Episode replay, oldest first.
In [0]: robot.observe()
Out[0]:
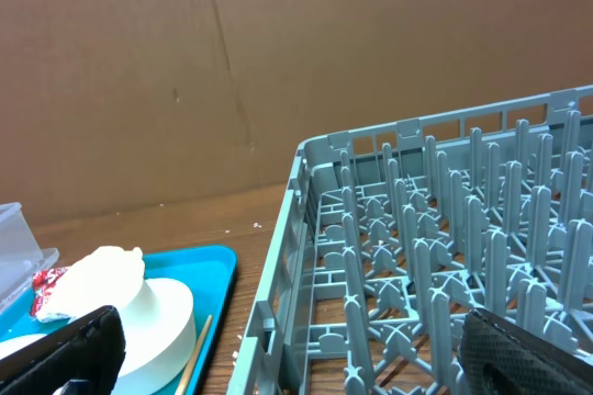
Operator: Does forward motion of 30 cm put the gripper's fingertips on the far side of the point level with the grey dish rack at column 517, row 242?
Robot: Yes.
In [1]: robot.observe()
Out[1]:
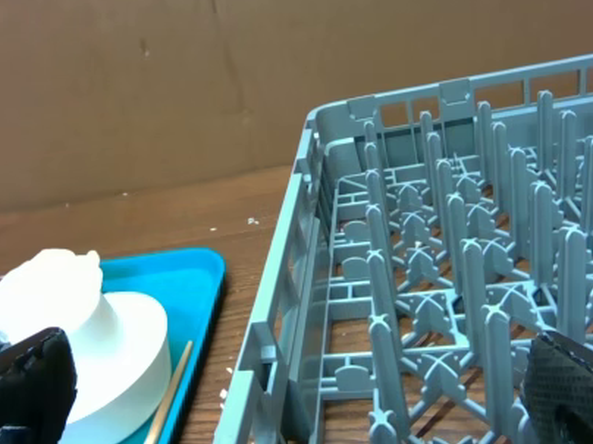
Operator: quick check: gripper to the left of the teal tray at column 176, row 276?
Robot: No.
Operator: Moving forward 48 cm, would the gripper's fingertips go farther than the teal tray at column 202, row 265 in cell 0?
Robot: Yes.
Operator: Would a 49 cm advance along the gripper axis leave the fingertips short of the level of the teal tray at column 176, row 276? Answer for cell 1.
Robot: No.
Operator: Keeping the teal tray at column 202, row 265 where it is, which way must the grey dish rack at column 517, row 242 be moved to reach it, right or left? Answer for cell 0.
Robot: left
